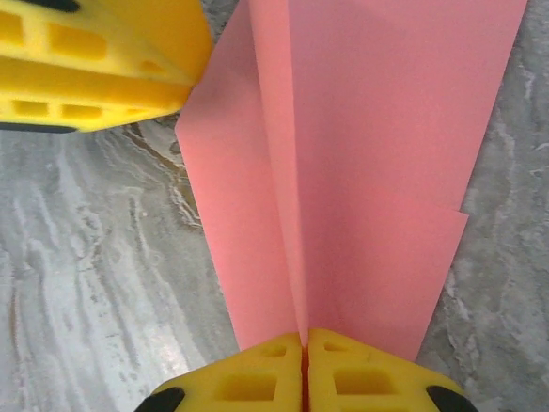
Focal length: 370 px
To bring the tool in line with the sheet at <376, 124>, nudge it right.
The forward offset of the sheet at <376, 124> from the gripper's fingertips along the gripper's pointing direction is 4.0 centimeters.
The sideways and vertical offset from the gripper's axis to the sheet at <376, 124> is 2.1 centimeters to the right and 4.8 centimeters up.
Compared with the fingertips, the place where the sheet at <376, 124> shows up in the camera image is higher.
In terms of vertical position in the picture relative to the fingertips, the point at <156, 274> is further up.
